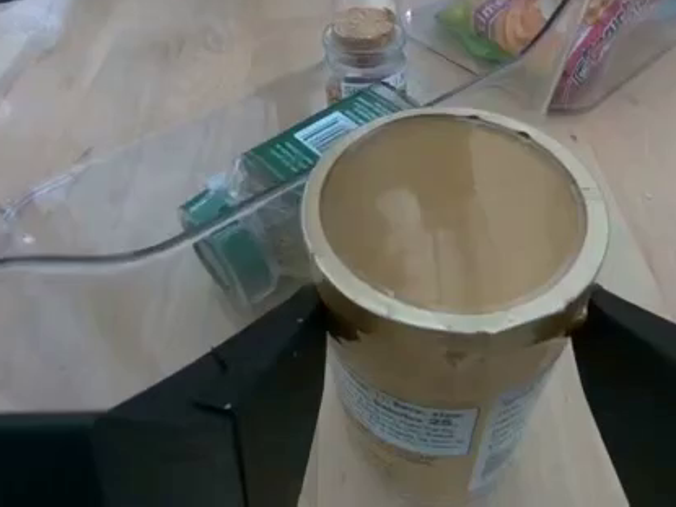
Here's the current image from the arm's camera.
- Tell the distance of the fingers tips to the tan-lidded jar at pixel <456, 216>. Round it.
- 2 centimetres
